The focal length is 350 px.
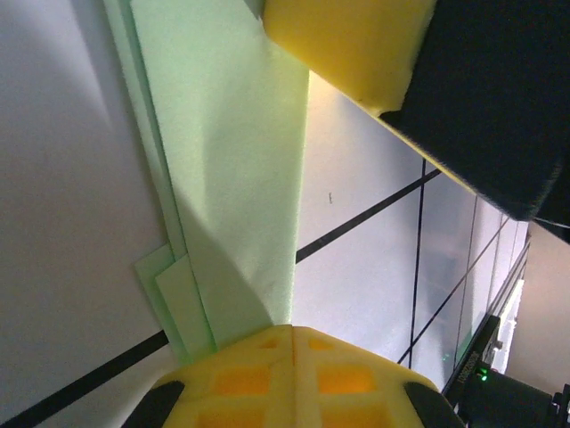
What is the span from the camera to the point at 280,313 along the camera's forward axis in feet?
0.327

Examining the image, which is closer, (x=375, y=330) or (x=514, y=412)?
(x=375, y=330)

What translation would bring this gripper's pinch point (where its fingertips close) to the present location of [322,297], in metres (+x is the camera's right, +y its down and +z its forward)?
(0.012, -0.006, 0.028)

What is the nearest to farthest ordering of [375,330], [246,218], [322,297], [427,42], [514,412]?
[427,42] < [246,218] < [322,297] < [375,330] < [514,412]

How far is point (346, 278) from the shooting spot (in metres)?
0.131

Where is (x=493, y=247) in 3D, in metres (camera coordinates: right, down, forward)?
(0.201, 0.030, 0.334)

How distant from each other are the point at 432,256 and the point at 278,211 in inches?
5.54

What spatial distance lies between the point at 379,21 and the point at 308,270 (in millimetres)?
74

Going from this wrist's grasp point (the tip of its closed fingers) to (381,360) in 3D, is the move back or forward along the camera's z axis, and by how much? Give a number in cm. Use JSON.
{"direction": "back", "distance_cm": 2.1}

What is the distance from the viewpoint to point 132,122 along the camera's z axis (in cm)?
6.2

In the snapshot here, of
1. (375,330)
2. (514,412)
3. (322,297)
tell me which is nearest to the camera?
(322,297)

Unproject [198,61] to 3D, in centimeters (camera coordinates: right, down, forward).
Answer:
(-1.7, -3.0, 6.8)

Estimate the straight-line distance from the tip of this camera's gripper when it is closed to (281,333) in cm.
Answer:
1.1

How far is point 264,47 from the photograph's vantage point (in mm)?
78

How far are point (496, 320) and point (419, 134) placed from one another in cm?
41.5

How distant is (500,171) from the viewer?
0.203ft

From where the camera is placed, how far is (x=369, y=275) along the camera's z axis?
14.5cm

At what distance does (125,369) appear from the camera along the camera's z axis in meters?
0.071

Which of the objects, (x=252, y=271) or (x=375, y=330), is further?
(x=375, y=330)

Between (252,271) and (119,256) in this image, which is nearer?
(119,256)

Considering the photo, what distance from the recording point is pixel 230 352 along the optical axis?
0.076 metres

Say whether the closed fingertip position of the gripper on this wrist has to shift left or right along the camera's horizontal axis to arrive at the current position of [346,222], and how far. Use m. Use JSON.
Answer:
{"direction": "right", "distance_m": 0.020}

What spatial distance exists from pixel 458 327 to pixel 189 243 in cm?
28.2

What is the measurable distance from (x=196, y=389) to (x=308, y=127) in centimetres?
7.0

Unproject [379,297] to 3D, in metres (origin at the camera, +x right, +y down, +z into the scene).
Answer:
(0.043, 0.036, 0.157)

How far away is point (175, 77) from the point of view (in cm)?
6.5
